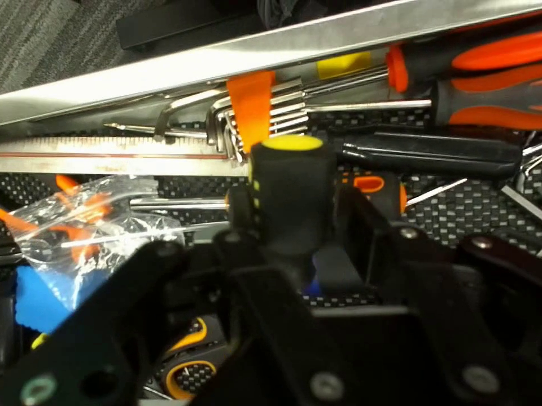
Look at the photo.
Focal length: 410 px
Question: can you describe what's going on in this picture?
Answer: it's a look down into a cluttered drawer of hand tools, with screwdrivers, hex keys, a metal ruler and a clear plastic bag. dark gripper parts with screws in them cover much of the lower half, and an upright black object with a yellow top stands in the middle.

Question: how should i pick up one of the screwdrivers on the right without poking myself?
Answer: grab it by the thick handle and keep the metal tip pointed away from you.

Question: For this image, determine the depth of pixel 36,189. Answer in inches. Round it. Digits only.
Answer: 14

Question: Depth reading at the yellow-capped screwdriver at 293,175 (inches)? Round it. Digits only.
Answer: 6

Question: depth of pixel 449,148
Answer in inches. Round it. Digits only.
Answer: 12

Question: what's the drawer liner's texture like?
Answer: black with a bumpy, grid-like mesh

